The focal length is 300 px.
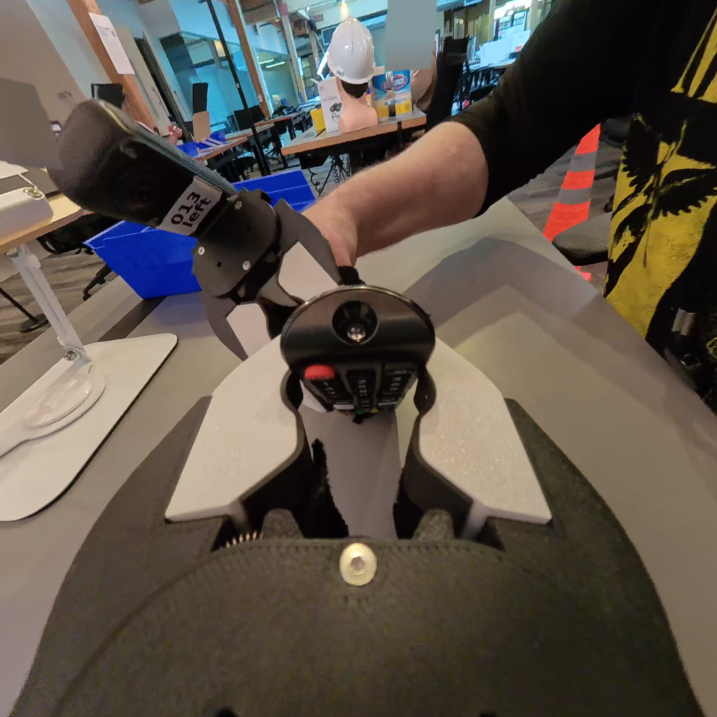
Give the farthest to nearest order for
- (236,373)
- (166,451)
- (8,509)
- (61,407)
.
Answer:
(61,407) > (8,509) > (236,373) > (166,451)

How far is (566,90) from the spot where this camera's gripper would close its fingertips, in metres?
0.325

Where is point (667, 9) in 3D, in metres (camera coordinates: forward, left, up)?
(0.212, -0.217, 0.245)

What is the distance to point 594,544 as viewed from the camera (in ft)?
0.181

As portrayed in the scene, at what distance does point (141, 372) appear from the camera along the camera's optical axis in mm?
340

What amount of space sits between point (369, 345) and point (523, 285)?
315 millimetres

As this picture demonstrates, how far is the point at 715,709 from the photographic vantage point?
0.113 metres

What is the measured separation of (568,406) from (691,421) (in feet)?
0.218

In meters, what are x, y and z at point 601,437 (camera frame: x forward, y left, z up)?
(0.196, -0.158, -0.051)

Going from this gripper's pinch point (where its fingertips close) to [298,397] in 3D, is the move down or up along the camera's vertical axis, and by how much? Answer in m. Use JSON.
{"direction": "down", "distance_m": 0.024}

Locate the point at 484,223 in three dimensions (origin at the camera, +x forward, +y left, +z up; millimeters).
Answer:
(466, -195, 209)

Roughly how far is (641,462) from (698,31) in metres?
0.273

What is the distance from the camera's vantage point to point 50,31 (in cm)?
403.4

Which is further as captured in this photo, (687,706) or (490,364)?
(490,364)

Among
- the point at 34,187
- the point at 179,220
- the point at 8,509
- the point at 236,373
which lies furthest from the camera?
the point at 34,187

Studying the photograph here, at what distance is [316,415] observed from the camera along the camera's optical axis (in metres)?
0.253

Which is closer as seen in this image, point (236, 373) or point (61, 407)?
point (236, 373)

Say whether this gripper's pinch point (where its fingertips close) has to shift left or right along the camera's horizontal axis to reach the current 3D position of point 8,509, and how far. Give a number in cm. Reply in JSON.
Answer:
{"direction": "left", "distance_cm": 27.7}

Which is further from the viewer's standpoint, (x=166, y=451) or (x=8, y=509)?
(x=8, y=509)

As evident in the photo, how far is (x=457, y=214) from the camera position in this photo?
1.101ft

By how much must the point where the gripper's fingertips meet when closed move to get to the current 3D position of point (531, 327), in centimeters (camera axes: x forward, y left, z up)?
(13.9, -16.1, 1.9)

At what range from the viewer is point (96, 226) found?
6.514ft

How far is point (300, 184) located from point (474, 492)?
601mm

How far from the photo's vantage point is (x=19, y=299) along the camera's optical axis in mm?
2948

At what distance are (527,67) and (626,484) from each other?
36.2 cm

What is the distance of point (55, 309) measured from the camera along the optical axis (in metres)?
0.323
